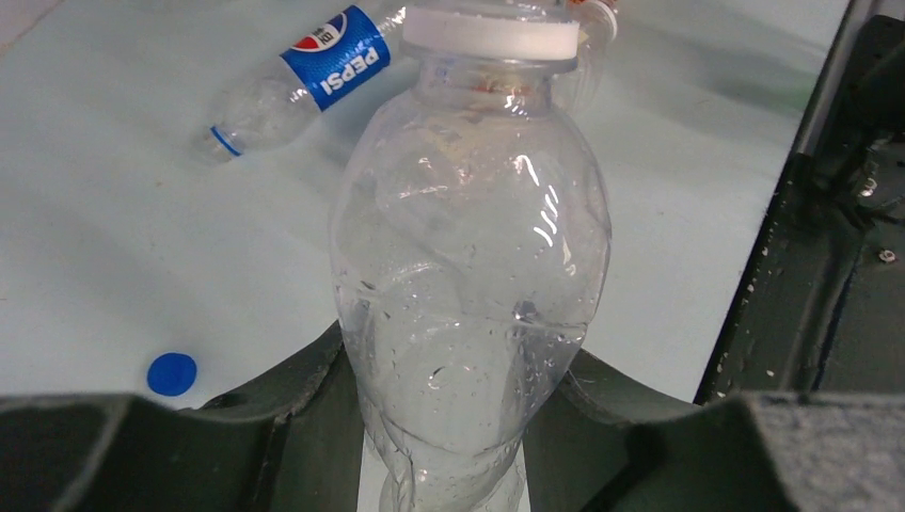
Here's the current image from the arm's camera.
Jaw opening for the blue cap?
3.4 cm
